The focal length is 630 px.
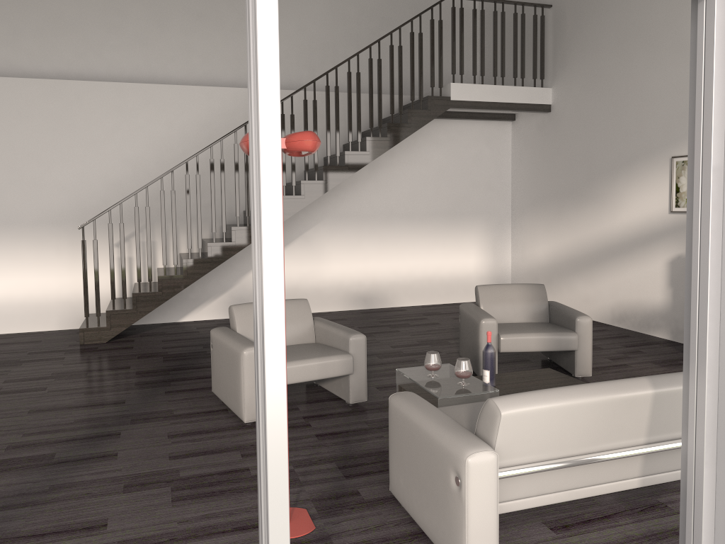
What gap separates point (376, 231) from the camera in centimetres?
883

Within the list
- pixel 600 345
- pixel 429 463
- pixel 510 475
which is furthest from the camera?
pixel 600 345

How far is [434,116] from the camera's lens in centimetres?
793

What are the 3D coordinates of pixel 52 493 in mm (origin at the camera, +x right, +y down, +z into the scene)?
(-1606, 1273, 3252)

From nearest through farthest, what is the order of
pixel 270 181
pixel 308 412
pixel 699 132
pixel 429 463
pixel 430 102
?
1. pixel 270 181
2. pixel 699 132
3. pixel 429 463
4. pixel 308 412
5. pixel 430 102

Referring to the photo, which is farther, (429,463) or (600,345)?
(600,345)

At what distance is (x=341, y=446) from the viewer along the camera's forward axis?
3.83 m

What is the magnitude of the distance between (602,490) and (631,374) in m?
2.90

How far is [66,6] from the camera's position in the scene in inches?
328

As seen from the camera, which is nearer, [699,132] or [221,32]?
[699,132]

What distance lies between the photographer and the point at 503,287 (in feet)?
19.0

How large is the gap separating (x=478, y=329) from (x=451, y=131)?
4.62 m

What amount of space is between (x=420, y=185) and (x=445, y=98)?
146cm

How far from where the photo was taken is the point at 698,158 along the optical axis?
2173 millimetres

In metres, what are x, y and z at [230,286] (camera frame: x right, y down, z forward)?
(-1.73, 0.51, 8.24)

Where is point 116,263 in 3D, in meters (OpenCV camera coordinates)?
(-3.05, 0.20, 7.78)

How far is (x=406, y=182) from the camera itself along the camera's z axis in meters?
8.93

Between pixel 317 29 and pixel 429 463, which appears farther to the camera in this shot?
pixel 317 29

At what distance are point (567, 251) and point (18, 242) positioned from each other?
681 cm

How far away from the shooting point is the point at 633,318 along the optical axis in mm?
7134

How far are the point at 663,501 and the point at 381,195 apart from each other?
20.3 ft

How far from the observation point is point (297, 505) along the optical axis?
309cm

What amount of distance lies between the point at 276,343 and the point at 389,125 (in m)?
6.40
